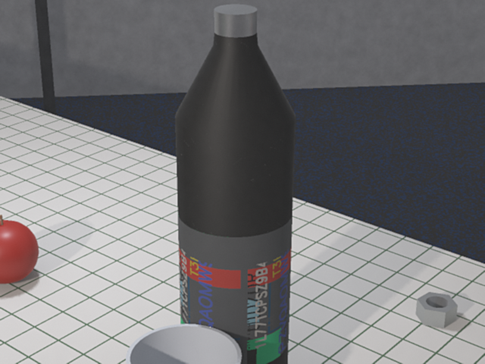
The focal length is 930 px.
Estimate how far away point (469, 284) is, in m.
0.916
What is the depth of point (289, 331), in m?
0.838
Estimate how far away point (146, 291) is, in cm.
90.1
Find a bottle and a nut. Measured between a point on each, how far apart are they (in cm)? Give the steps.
Bottle: at (236, 193), depth ~ 65.7 cm
Nut: at (436, 309), depth ~ 84.2 cm
Difference across the image ~ 21.0 cm
Depth difference = 84.2 - 65.7 = 18.5 cm
Straight-line distance = sqrt(difference across the image**2 + depth difference**2) = sqrt(21.0**2 + 18.5**2) = 28.0 cm
